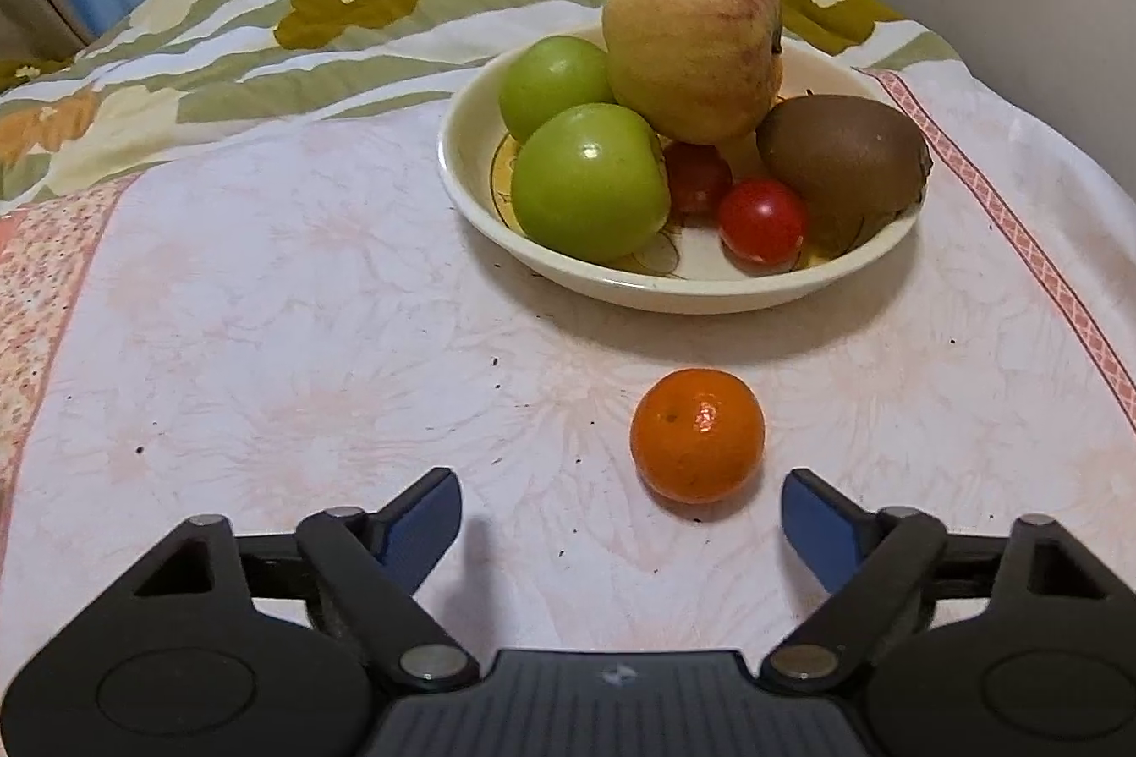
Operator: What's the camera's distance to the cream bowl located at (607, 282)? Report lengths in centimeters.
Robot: 18.6 centimeters, roughly.
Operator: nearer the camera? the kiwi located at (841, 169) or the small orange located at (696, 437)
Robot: Closer: the small orange
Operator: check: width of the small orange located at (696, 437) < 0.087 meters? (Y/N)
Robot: Y
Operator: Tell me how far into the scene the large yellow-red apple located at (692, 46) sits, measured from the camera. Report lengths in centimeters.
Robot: Looks like 18.2 centimeters.
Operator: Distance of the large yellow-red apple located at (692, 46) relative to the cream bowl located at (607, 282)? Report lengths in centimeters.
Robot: Roughly 7.9 centimeters in a straight line.
